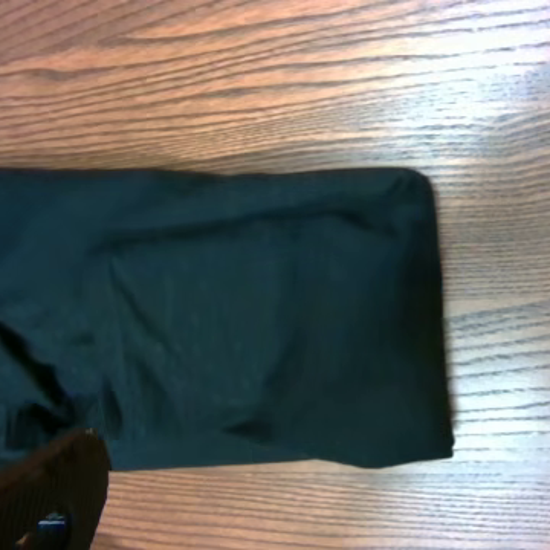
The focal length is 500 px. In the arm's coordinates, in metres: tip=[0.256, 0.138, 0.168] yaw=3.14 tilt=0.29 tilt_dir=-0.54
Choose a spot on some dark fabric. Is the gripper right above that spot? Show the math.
Dark fabric: pixel (187, 312)
Going straight down, the gripper lands at: (425, 250)
Gap right in the picture: about -0.144 m
Gap up in the picture: about -0.049 m
Picture right, in the arm's axes = (cos(yaw), sin(yaw)) = (cos(3.14), sin(3.14)) = (-1.000, 0.002)
Picture up, in the arm's axes = (-sin(yaw), cos(yaw)) = (-0.002, -1.000)
Move = gap right * picture right + gap up * picture up = -0.144 * (-1.000, 0.002) + (-0.049) * (-0.002, -1.000) = (0.144, 0.049) m
Goal = tip + move = (0.256, 0.138) + (0.144, 0.049) = (0.400, 0.187) m
Distance to move = sqrt(0.144^2 + 0.049^2) = 0.152 m
Lined up (within 0.02 m)? 0.152 >= 0.02, so no
